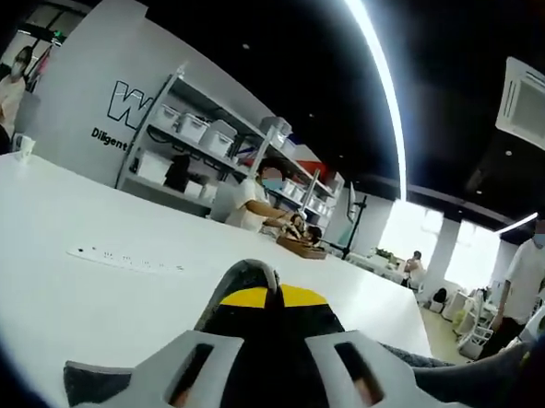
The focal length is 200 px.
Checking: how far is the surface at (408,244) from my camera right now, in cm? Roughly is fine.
roughly 423 cm
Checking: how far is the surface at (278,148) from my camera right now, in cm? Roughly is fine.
roughly 290 cm
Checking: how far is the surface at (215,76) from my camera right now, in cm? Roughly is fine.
roughly 233 cm
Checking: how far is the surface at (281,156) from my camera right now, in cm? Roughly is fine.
roughly 312 cm
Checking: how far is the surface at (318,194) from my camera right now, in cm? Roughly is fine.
roughly 448 cm
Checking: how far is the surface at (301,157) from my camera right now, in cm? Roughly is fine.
roughly 426 cm
